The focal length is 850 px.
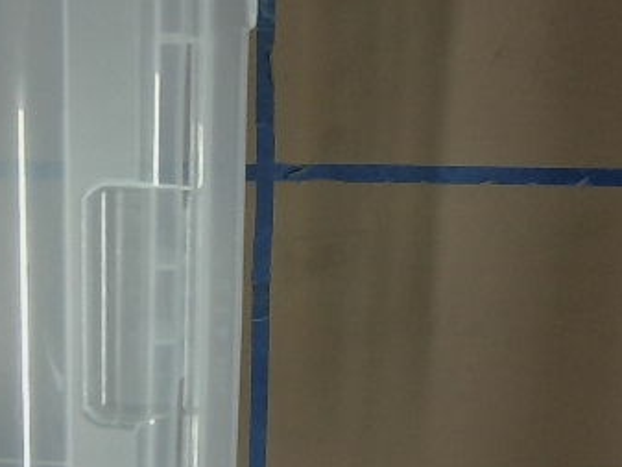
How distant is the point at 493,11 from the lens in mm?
456

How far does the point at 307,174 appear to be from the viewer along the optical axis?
1.539 ft

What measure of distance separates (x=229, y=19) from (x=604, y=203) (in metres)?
0.28

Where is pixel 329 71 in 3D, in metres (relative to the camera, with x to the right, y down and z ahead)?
(0.010, -0.087, 0.457)

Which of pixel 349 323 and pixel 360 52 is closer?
pixel 360 52

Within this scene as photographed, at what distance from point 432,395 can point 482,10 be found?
8.66 inches

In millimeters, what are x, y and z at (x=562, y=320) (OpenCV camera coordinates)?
(143, 49, 502)

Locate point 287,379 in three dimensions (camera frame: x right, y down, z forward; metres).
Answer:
(-0.014, 0.084, 0.497)

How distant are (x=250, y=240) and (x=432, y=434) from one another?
159 mm

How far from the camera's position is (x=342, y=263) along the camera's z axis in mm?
483

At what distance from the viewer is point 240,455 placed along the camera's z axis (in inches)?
19.90

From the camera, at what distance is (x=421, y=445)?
51.4 centimetres

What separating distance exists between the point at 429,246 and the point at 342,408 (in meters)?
0.11

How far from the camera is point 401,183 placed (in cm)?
47.5

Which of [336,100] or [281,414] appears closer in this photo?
[336,100]

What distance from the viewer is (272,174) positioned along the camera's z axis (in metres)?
0.47

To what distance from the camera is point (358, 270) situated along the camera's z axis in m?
0.48

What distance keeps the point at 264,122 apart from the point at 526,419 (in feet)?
0.76

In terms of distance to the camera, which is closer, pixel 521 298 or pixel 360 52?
pixel 360 52

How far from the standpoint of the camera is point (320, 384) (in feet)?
1.64

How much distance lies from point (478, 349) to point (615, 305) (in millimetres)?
81
